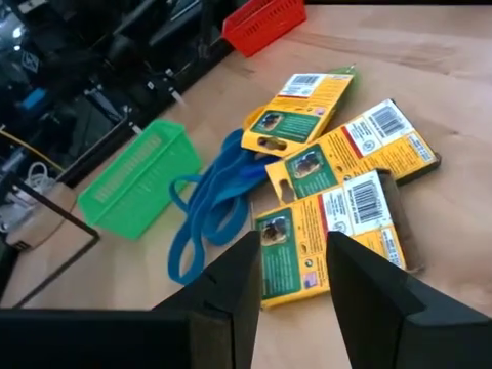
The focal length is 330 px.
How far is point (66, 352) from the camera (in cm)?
3.7
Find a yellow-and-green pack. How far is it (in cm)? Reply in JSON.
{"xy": [377, 141], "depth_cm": 24.7}
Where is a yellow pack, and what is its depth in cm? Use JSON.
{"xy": [291, 122], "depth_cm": 31.2}
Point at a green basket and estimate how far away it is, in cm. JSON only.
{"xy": [125, 199], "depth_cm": 35.1}
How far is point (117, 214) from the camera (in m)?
0.35
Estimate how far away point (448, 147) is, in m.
0.23
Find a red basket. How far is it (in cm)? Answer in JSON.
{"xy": [265, 18], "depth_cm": 53.9}
